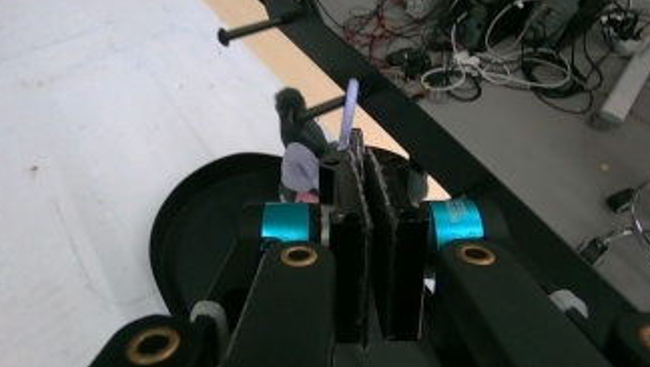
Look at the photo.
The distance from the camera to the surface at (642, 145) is 133 centimeters.
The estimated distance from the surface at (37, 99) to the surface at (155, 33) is 15 centimeters.
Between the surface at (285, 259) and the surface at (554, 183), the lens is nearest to the surface at (285, 259).
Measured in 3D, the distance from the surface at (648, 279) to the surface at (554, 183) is 32 centimeters.
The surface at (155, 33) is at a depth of 50 centimeters.
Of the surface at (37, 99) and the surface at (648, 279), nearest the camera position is the surface at (37, 99).
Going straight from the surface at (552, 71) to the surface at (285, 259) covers 168 centimeters.
